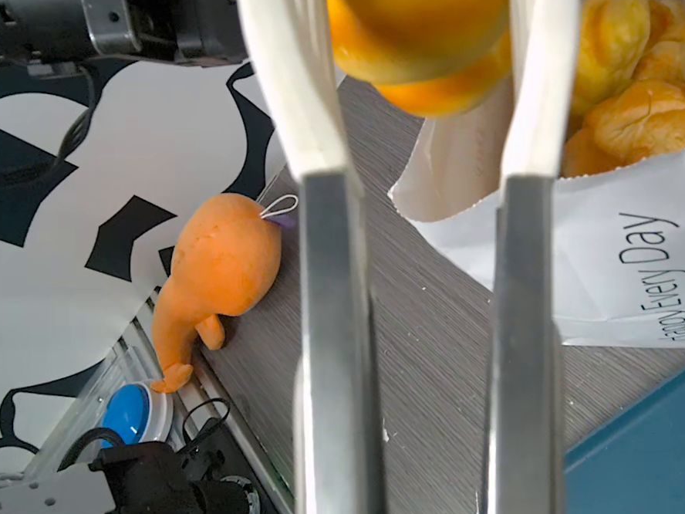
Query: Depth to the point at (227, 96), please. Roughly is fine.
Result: 26 inches
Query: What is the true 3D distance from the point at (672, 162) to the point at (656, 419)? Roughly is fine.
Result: 10 inches
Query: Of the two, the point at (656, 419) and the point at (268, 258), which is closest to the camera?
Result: the point at (656, 419)
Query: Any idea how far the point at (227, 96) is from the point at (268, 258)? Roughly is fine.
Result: 9 inches
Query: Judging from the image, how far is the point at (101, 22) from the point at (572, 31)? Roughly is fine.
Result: 7 inches
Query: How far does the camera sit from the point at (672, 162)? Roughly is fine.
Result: 5 inches
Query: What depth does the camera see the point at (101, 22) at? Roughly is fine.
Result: 7 inches
